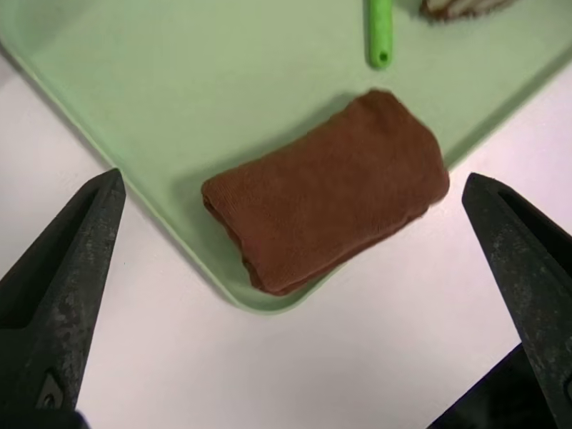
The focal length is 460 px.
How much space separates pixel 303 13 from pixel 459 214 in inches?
6.80

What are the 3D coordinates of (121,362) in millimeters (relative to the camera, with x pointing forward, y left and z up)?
(297, 108, -96)

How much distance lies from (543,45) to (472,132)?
0.261 ft

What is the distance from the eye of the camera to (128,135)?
0.925 feet

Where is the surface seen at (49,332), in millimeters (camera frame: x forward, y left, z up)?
(74, 39, -20)

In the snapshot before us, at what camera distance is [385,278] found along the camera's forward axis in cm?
32.3

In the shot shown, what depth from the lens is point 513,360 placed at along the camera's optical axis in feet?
1.168

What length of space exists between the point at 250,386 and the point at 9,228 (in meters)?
0.187

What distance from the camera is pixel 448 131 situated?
1.045ft

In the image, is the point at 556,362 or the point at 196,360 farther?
the point at 196,360

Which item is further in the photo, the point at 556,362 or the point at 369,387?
the point at 369,387

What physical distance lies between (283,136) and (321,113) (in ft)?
0.098

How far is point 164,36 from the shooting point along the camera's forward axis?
11.02 inches

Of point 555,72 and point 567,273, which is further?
point 555,72

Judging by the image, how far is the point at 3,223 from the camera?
0.276m

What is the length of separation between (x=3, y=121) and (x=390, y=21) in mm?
251

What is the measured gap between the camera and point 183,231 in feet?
0.966

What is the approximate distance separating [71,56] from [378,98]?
0.187 m

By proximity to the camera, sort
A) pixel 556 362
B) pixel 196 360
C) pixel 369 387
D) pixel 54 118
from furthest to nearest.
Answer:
pixel 369 387 > pixel 196 360 > pixel 54 118 > pixel 556 362

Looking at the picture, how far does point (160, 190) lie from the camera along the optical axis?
289mm

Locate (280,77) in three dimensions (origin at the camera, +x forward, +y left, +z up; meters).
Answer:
(0.295, 0.004, 0.088)

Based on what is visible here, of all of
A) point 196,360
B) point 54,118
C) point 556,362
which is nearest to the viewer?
point 556,362

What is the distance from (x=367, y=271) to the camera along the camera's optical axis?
0.320 meters
